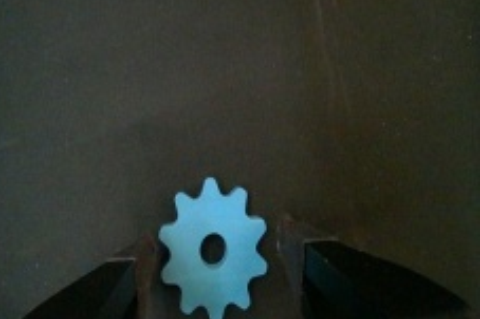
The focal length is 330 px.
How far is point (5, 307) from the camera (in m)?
0.153
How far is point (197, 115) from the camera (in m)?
0.149
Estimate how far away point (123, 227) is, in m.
0.152
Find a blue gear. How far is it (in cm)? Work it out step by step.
Position in the image: (210, 286)
Endpoints: (170, 250), (254, 250)
Size in the image = 254 - 170 = 84 px
Actual size ≈ 3.8 cm
Depth = focal length · actual size / size in the image = 330 · 3.8 / 84 = 14.9 cm
